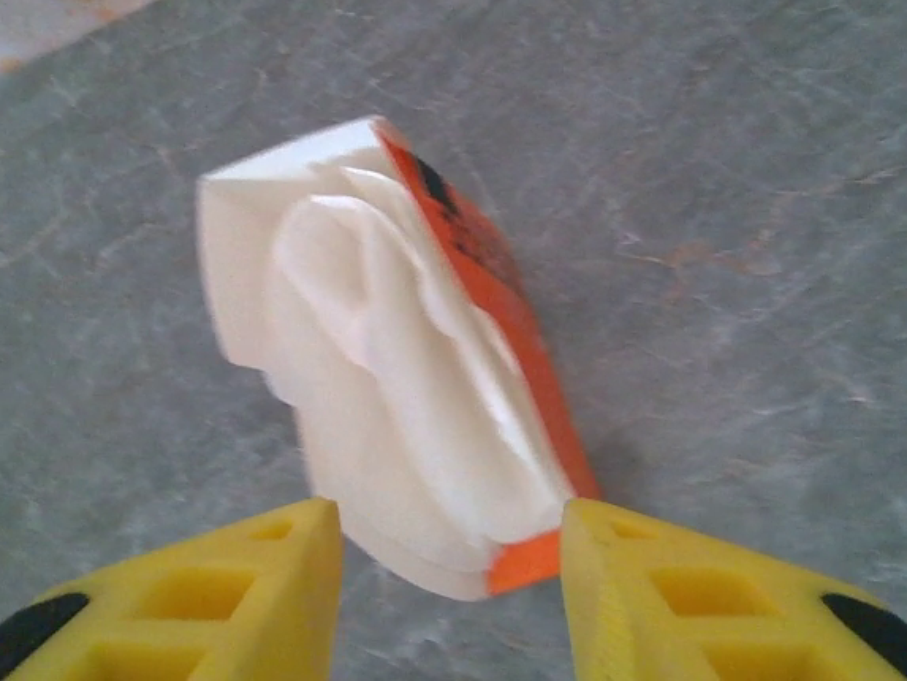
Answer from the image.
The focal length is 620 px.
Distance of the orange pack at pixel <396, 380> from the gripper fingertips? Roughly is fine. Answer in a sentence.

I estimate 0.06 m.

